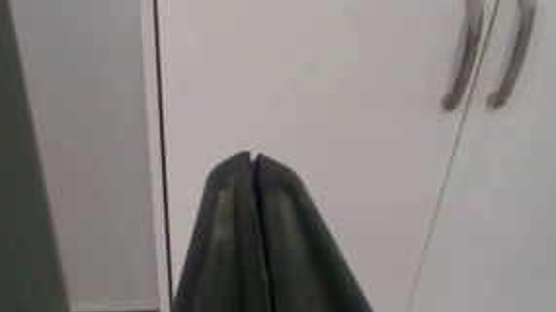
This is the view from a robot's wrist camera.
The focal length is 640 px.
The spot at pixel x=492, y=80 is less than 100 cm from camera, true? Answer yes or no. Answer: Yes
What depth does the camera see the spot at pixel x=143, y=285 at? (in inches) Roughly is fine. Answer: 40 in
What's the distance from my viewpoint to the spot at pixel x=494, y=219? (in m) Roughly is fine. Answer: 0.73 m
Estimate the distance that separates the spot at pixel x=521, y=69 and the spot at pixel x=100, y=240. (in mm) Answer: 627 mm
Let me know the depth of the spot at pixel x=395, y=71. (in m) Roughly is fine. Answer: 0.60 m
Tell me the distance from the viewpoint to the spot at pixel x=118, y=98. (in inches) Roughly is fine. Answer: 32 in
